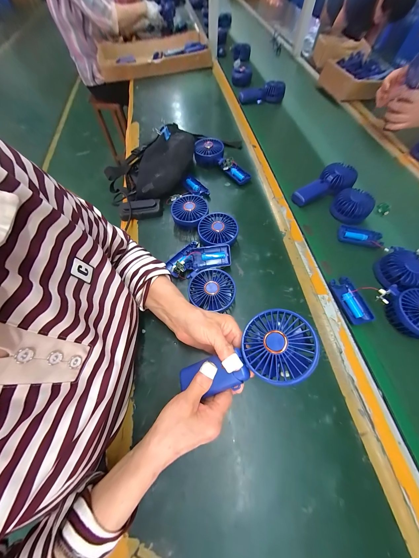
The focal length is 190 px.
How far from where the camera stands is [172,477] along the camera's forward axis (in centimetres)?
26.6

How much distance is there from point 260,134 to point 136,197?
708 mm

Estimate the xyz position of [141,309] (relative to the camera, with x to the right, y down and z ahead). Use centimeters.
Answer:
(-11.5, 5.2, 31.9)

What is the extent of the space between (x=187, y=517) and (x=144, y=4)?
213.7 centimetres

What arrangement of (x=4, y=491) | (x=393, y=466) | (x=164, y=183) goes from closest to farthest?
(x=4, y=491) < (x=393, y=466) < (x=164, y=183)

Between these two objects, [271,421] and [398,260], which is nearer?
[271,421]

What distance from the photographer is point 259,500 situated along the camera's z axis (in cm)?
25.4

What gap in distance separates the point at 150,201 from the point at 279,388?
1.624 feet

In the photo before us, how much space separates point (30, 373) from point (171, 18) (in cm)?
210.8

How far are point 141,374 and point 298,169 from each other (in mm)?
1055

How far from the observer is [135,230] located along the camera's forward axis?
0.48 metres

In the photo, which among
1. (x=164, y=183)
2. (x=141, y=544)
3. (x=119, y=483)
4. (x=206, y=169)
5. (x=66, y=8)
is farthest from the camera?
(x=66, y=8)

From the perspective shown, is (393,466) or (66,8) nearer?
(393,466)

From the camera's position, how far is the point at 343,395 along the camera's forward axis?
29.9 centimetres

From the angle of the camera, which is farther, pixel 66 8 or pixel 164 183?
pixel 66 8

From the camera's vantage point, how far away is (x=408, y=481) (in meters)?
0.25

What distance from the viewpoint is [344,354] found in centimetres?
32.4

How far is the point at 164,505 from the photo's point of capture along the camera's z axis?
254 millimetres

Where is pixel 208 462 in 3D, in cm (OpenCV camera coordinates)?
(-0.2, 26.7, 27.3)

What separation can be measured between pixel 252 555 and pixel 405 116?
107.8 centimetres

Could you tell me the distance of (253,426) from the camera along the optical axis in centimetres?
29.8

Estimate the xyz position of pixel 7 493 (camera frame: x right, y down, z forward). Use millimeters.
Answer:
(-154, 163, 143)

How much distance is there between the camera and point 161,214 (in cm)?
49.5
